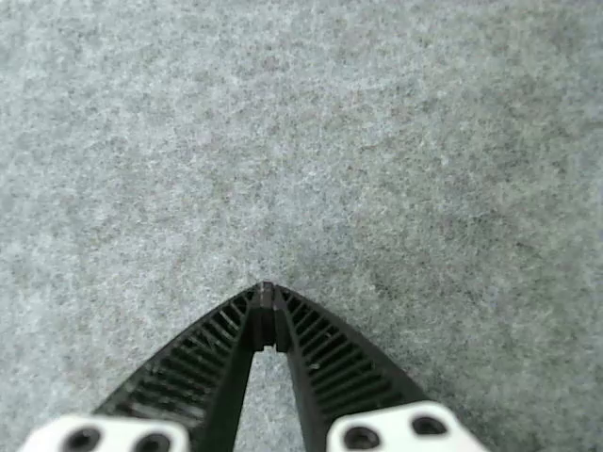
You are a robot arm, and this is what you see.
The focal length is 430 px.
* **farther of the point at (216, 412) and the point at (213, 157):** the point at (213, 157)
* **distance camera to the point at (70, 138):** 14.7cm
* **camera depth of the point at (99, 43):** 14.8cm
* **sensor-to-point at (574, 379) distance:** 11.6cm
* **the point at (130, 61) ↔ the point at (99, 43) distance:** 1.4cm
